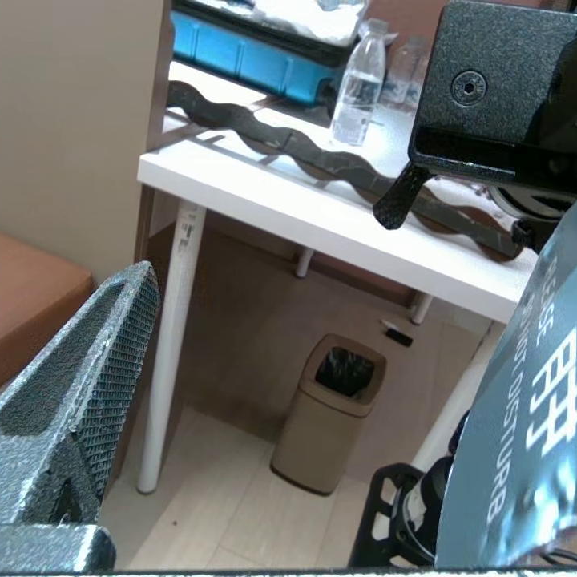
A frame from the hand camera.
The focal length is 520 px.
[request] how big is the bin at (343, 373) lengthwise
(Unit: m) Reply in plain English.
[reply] Based on the photo, the length of the bin at (343, 373) is estimated at 0.341 m.
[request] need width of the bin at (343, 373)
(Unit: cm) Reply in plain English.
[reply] The breadth of the bin at (343, 373) is about 14.7 cm.
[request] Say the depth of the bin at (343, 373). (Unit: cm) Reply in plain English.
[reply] From the lens, the bin at (343, 373) is about 117.9 cm away.
